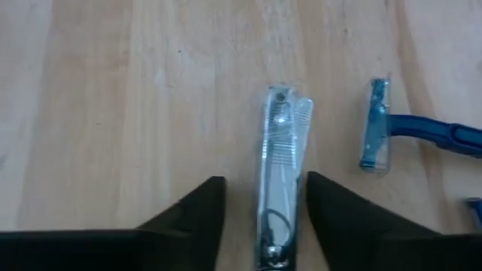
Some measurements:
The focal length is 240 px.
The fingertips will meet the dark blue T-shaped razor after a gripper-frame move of 7.0 centimetres right, 2.4 centimetres up and 1.1 centimetres back.
